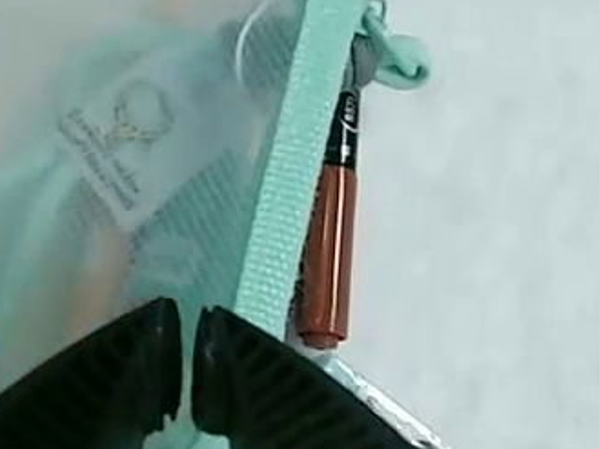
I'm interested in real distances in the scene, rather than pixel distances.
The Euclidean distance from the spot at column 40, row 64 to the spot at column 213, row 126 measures 4.3 cm.
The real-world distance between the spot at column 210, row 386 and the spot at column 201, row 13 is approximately 11.1 cm.
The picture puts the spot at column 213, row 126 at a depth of 18.9 cm.
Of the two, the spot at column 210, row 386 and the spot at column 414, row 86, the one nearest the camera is the spot at column 210, row 386.
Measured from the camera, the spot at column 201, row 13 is 20.2 cm away.
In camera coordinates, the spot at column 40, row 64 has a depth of 18.6 cm.
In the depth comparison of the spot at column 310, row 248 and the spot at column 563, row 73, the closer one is the spot at column 310, row 248.
